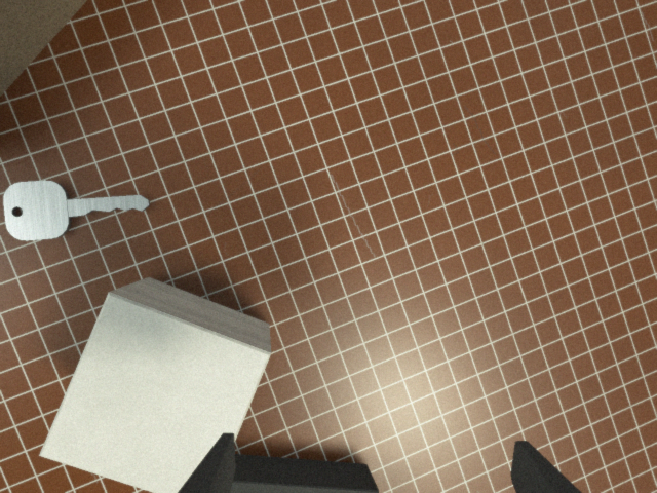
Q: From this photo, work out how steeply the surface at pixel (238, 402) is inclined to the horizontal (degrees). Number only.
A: 0
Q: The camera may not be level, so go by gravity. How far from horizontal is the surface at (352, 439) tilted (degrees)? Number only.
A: 0
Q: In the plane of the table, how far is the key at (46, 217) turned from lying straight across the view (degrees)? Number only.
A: 5
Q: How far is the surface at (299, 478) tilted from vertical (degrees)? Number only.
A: 0
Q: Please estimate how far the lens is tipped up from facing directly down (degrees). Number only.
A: 8
